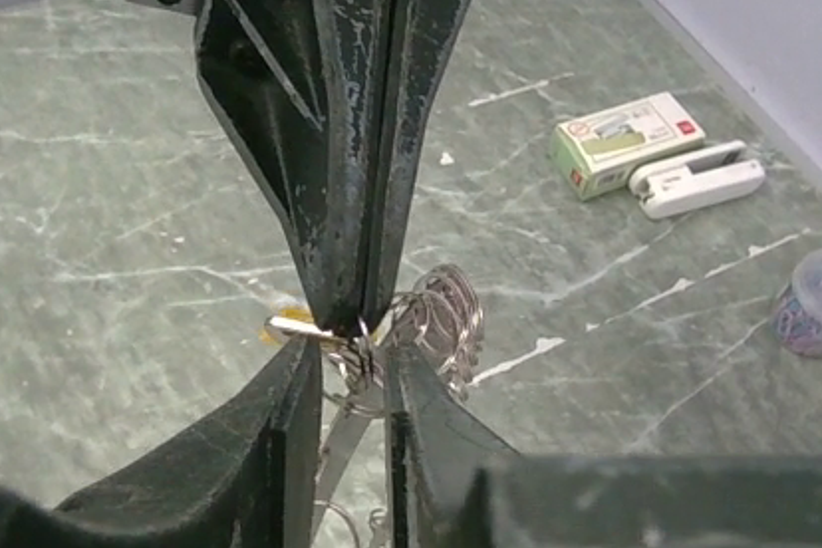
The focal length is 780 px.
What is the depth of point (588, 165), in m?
0.600
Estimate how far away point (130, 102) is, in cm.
66.0
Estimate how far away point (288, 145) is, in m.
0.172
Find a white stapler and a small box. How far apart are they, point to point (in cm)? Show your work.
White stapler: pixel (715, 173), depth ≈ 61.4 cm
Small box: pixel (600, 147), depth ≈ 61.0 cm
Offset in the image plane ≈ 9.5 cm
Depth offset = 61.4 − 61.0 = 0.4 cm
Total distance = √(offset in the image plane² + depth offset²) = √(9.5² + 0.4²) = 9.5 cm
